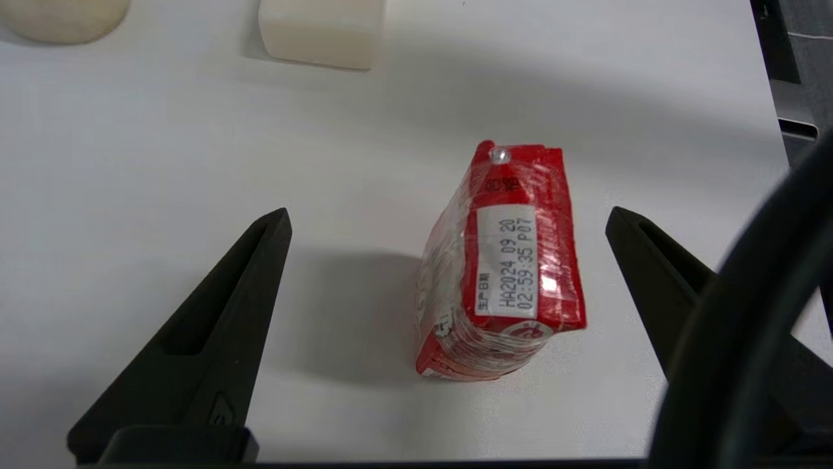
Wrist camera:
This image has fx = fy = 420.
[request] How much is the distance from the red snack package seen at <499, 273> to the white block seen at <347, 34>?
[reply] About 0.158 m.
